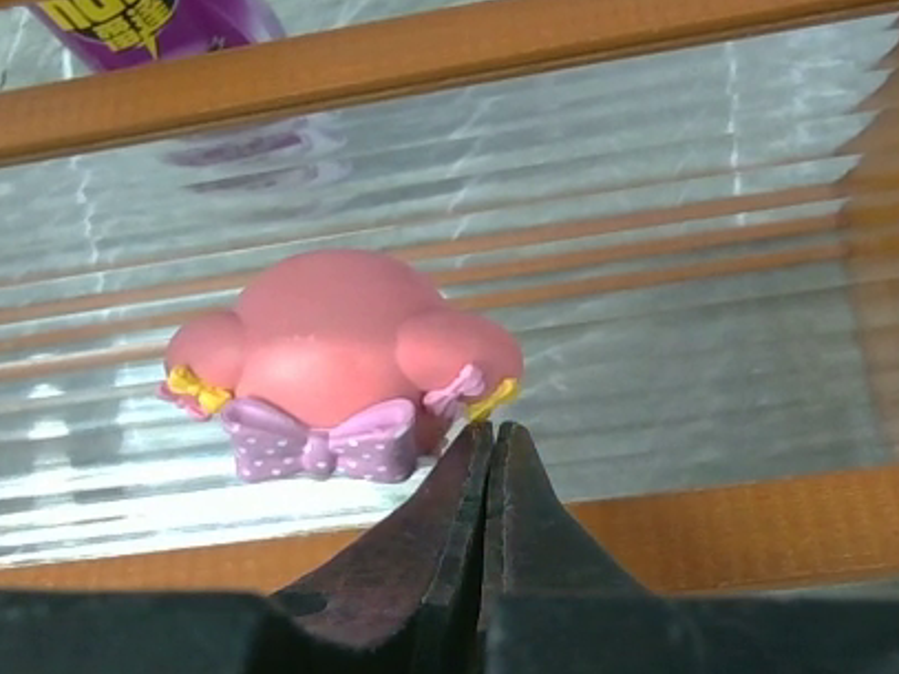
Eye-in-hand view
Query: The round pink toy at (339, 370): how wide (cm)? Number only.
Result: 4.1
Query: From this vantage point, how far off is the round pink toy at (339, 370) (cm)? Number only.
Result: 13.6
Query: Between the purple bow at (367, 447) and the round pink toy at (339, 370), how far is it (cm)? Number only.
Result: 1.3
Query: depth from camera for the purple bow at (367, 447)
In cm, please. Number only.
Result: 13.4
